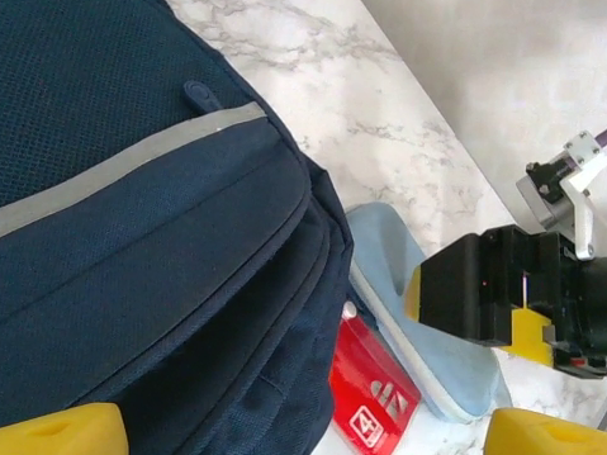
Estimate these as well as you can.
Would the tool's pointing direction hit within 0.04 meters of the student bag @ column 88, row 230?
No

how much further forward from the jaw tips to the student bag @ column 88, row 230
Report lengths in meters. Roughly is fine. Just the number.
0.06

